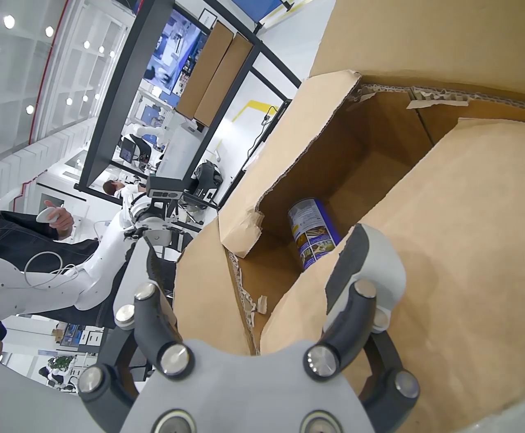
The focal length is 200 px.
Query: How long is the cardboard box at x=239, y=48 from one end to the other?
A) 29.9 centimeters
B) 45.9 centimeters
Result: A
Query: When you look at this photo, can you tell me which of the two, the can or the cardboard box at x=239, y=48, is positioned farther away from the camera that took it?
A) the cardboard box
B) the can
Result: A
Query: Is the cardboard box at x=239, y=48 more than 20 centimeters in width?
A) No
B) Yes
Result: A
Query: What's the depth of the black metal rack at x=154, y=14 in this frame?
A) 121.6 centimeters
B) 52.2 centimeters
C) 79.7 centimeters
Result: B
